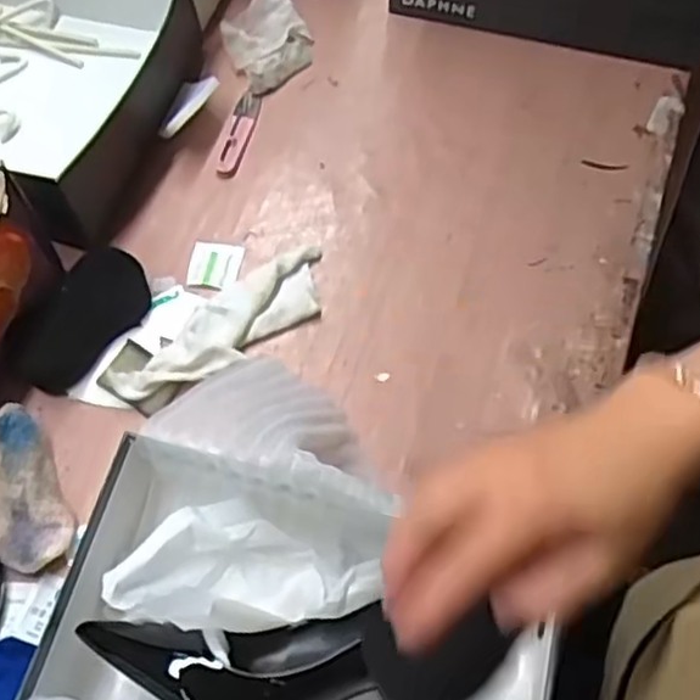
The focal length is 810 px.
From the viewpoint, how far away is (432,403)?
64.2 centimetres

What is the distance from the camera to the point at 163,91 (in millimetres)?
747

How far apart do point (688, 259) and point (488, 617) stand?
67.3cm

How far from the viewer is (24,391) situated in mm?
641

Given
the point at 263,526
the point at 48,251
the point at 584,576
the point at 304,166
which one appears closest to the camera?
the point at 584,576

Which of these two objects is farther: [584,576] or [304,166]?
[304,166]

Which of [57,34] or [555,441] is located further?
[57,34]

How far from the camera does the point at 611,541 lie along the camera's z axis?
1.137ft

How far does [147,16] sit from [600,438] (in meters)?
0.63

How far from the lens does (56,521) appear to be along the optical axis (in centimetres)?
58.9

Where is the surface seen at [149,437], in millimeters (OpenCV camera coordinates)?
(-133, 58, 530)

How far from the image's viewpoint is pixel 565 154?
2.405 feet

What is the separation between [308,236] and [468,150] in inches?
6.63

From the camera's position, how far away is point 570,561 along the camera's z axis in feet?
1.14

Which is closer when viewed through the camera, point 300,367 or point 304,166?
point 300,367

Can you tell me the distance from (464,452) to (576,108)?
0.35 m

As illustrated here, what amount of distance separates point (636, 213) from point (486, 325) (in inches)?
6.88

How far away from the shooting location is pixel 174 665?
0.49m

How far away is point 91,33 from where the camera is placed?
0.79 meters

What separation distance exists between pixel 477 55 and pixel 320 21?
0.16 meters

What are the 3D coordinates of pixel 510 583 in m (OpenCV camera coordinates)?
(0.067, 0.098, 0.350)

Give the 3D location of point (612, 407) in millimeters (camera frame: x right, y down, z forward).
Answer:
(116, 25, 371)

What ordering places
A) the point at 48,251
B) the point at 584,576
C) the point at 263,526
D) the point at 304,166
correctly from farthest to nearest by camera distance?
the point at 304,166
the point at 48,251
the point at 263,526
the point at 584,576
